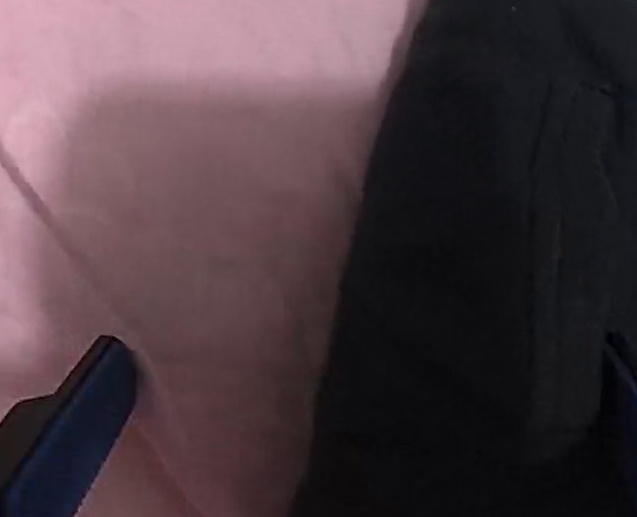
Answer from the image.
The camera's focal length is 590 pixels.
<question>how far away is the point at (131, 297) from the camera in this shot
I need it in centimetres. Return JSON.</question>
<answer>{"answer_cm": 12.9}</answer>
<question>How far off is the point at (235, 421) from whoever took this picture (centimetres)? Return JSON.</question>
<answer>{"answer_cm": 12.6}</answer>
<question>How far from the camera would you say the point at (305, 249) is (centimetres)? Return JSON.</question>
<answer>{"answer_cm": 14.1}</answer>
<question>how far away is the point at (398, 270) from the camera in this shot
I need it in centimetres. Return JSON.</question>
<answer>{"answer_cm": 11.3}</answer>
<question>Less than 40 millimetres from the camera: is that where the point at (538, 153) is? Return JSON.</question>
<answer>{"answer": false}</answer>
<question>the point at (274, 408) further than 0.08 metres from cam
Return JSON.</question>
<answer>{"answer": true}</answer>
